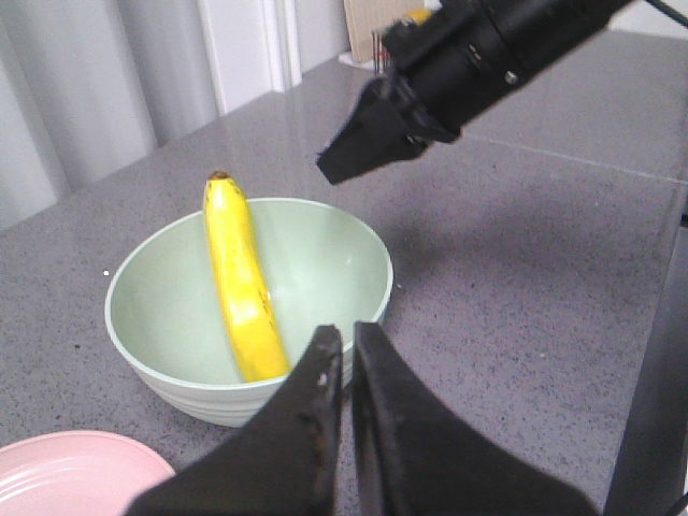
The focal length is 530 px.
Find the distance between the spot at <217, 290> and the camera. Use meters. About 0.421 m.
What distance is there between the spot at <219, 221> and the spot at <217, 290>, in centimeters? That's roughly 5.5 cm.
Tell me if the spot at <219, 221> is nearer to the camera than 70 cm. Yes.
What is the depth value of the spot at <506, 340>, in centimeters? 43.6 cm, roughly.
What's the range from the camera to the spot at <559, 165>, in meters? Looks like 0.655 m.
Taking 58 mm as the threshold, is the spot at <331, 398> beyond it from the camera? Yes.
